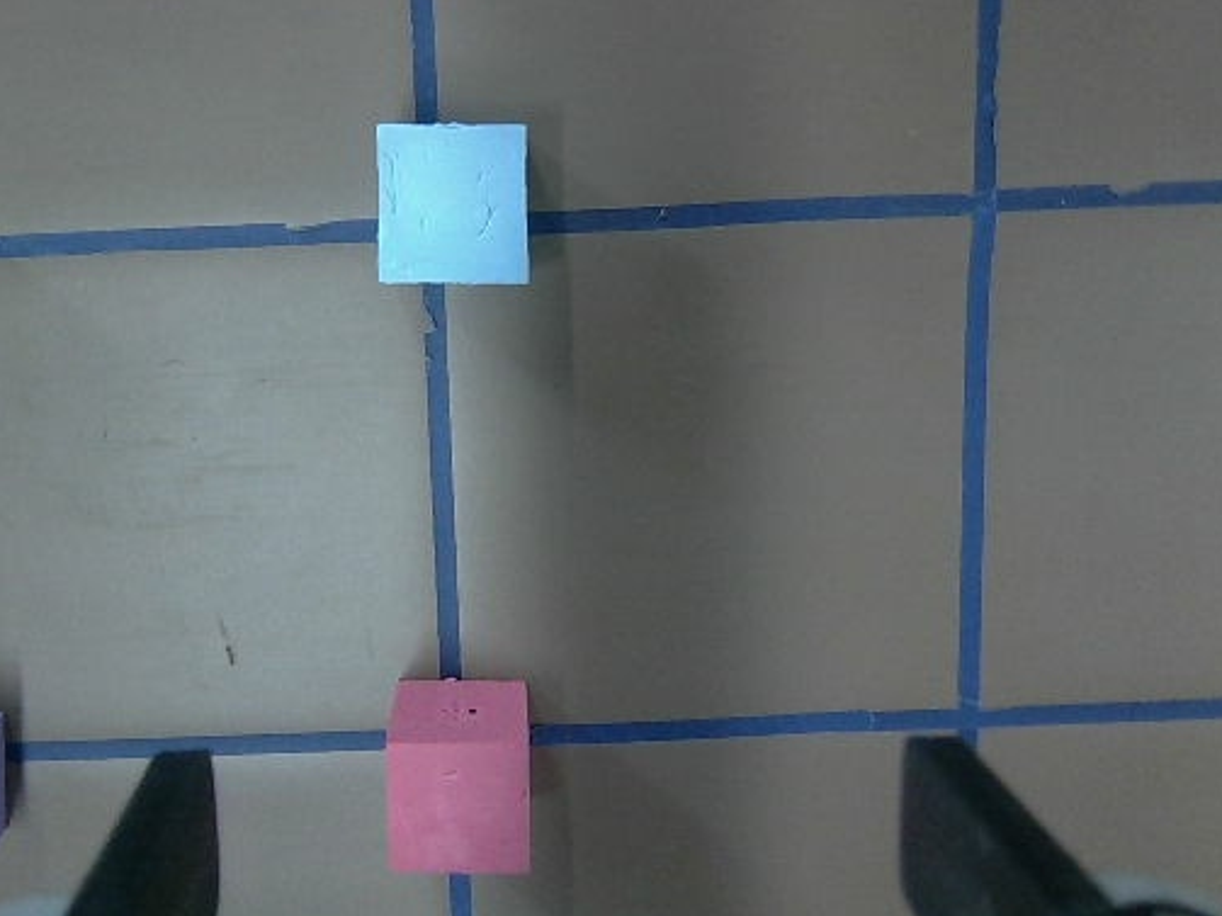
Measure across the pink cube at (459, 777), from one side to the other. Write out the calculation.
Real span ~ 6.0 cm
Edges: (389, 777), (528, 777)
Span in the image = 528 - 389 = 139 px
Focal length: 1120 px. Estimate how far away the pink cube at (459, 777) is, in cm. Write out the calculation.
Distance from the camera = focal length * real span / span in the image = 1120 * 6.0 / 139 = 48.3 cm
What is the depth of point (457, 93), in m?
0.488
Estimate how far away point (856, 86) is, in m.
0.484
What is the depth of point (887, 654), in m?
0.523
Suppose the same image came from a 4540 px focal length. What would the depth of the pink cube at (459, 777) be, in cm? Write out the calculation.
Distance from the camera = focal length * real span / span in the image = 4540 * 6.0 / 139 = 196.0 cm
